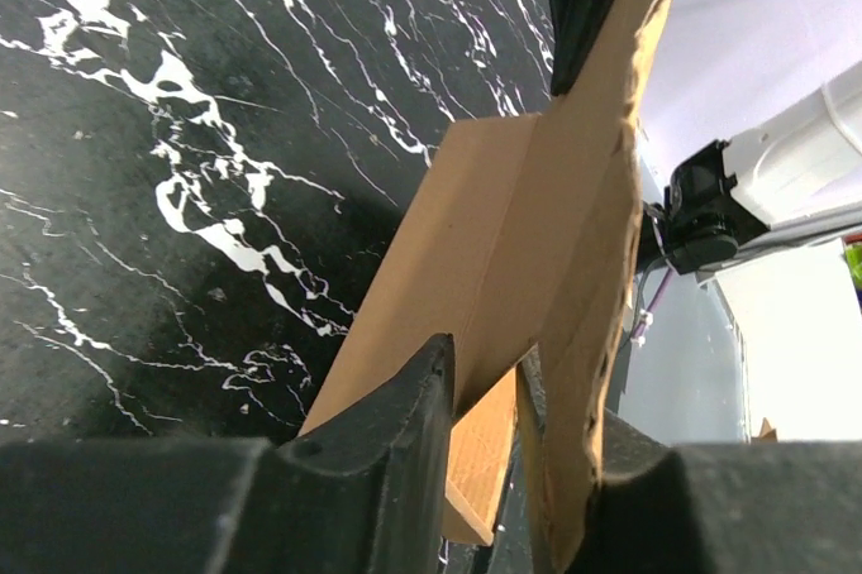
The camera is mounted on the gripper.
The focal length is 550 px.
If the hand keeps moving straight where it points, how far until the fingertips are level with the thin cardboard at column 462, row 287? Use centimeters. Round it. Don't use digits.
five centimetres
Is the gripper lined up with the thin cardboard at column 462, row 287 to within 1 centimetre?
no
